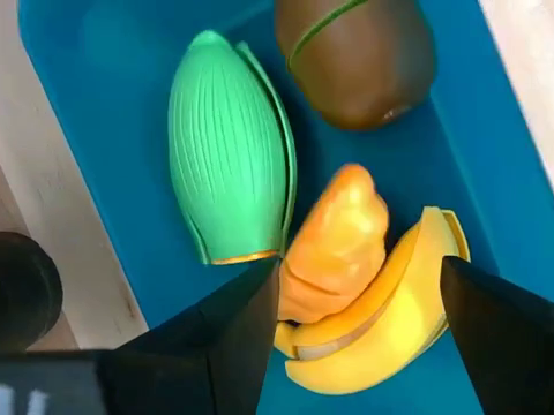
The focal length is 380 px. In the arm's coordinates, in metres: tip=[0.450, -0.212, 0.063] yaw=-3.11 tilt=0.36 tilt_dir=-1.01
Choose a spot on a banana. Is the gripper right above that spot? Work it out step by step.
Banana: at (349, 351)
Where the gripper would land: (373, 255)
Error right in the picture ~ -0.008 m
Error up in the picture ~ -0.038 m
Picture right, in the arm's axes = (cos(yaw), sin(yaw)) = (cos(-3.11), sin(-3.11)) = (-1.000, -0.032)
Picture up, in the arm's axes = (-sin(yaw), cos(yaw)) = (0.032, -1.000)
Move = error right * picture right + error up * picture up = -0.008 * (-1.000, -0.032) + (-0.038) * (0.032, -1.000) = (0.007, 0.038) m
New position = tip + move = (0.450, -0.212) + (0.007, 0.038) = (0.457, -0.174) m
Length of the move = sqrt(0.007**2 + 0.038**2) = 0.039 m
Lined up (within 0.02 m)? 0.039 >= 0.02, so no
